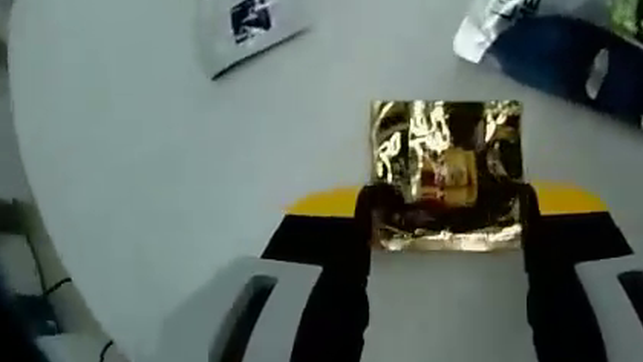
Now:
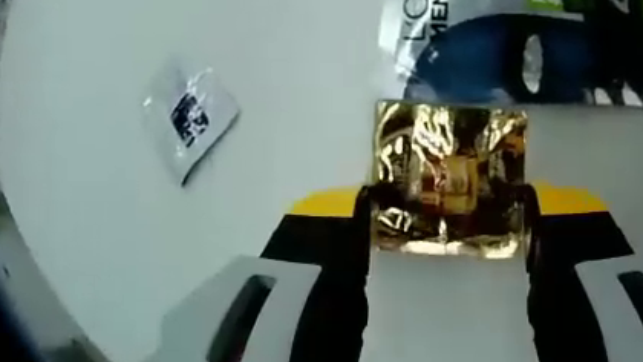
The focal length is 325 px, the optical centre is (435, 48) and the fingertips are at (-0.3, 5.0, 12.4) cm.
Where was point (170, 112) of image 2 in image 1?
[231, 6]
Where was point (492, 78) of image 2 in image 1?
[560, 74]
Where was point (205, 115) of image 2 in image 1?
[269, 20]
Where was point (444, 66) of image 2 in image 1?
[521, 49]
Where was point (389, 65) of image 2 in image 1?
[473, 31]
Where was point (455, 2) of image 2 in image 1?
out of view
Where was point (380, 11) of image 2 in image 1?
out of view
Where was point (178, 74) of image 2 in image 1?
out of view
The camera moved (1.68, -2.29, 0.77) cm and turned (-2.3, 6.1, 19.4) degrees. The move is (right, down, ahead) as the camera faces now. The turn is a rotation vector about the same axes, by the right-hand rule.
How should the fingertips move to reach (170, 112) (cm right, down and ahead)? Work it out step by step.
Match in image 1: (231, 6)
Lens distortion: too large to triangulate
Depth by eye ≈ 13.1 cm
Right of the camera ≈ -14.5 cm
Down from the camera ≈ 3.5 cm
Offset = (right, down, depth) - fingertips = (-14.5, 3.5, 13.1) - (-0.3, 5.0, 12.4) = (-14.2, -1.5, 0.7) cm
Between the fingers? no
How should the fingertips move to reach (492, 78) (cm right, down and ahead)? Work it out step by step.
Match in image 1: (560, 74)
Lens distortion: small
With the camera's turn undone = (560, 74) rotated by (2.3, -6.1, -19.4) degrees = (522, 25)
Disparity in y = 25 - 78 = -53 px
Pixels from centre = 25 - 48 = -23 px
Depth = (focal length * move down - pixels from centre * move ahead) / disparity = (325 * (-2.29) - (-23) * 0.77) / (-53) = (-744.25 - (-17.71)) / (-53) = -726.54 / (-53) = 13.7 cm
Right of the camera = (x - centre x) * depth / focal length = (492 - 435) * 13.7 / 325 = 2.4 cm
Down from the camera = (y - centre y) * depth / focal length = (78 - 48) * 13.7 / 325 = 1.3 cm
Offset = (right, down, depth) - fingertips = (2.4, 1.3, 13.7) - (-0.3, 5.0, 12.4) = (2.7, -3.7, 1.3) cm
Between the fingers? no
